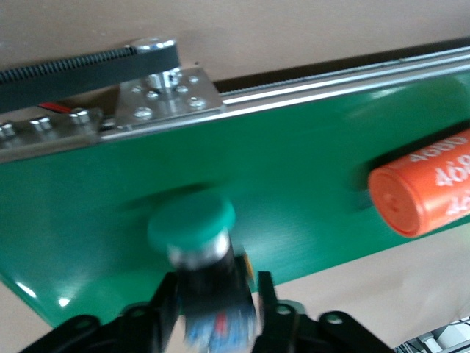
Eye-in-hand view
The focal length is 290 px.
<question>What is the depth value of the green button?
1. 16.7 inches
2. 11.2 inches
3. 5.0 inches
4. 7.5 inches</question>
<answer>3</answer>
<question>Would a 1 inch slot accommodate the green button widthwise?
1. No
2. Yes</question>
<answer>1</answer>
